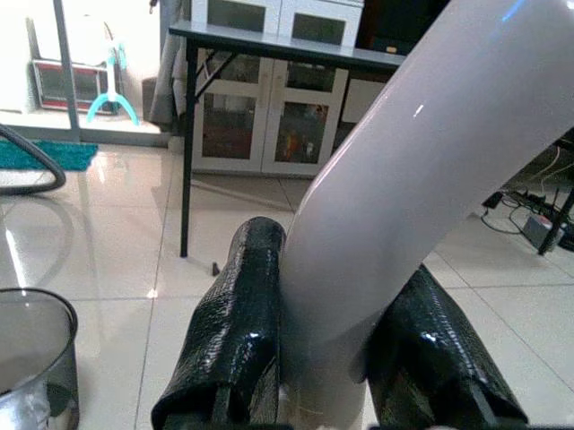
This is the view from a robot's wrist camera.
The actual distance between pixel (120, 377) and pixel (191, 101) is close to 66.8cm.
Pixel (221, 274) sits 6.5cm from the camera.
Pixel (191, 101) has a depth from the camera of 94.2cm.
Relative to the camera, pixel (120, 377) sits at a depth of 77.9cm.
The depth of pixel (333, 390) is 7.4cm.
The image puts pixel (371, 356) at a depth of 6.9cm.
